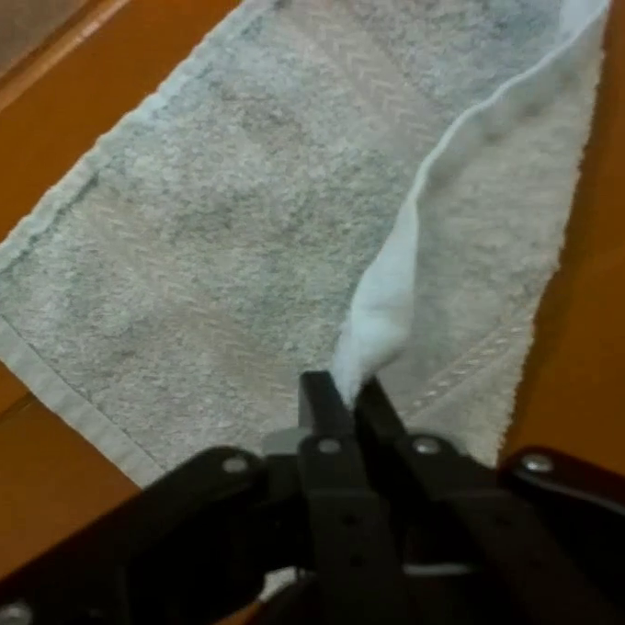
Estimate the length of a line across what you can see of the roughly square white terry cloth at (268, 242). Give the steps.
True size ≈ 18.1 cm
Opposite edges: (3, 242), (561, 242)
Apparent size = 561 - 3 = 558 px
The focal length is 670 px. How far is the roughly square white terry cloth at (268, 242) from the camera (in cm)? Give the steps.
Depth = focal length · true size / apparent size = 670 · 18.1 / 558 = 21.7 cm
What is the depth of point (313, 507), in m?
0.101
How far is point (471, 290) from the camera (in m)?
0.211
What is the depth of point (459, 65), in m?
0.206
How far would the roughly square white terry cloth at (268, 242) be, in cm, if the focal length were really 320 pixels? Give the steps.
Depth = focal length · true size / apparent size = 320 · 18.1 / 558 = 10.4 cm
